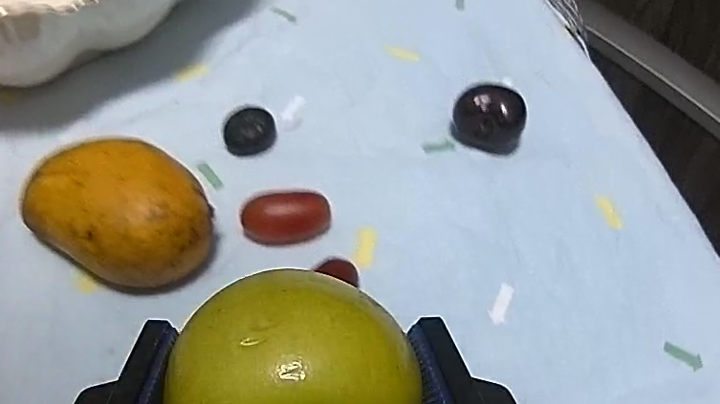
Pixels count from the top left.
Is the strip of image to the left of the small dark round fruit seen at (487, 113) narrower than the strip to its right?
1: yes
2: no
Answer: 2
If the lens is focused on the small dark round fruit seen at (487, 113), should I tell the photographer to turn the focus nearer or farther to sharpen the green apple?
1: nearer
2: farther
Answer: 1
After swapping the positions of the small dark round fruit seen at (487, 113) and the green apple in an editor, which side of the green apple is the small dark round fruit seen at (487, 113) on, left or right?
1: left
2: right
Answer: 1
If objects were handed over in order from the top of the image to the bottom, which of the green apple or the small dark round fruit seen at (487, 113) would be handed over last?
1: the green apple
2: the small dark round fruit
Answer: 1
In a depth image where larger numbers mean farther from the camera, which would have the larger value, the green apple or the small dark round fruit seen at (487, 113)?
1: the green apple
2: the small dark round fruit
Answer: 2
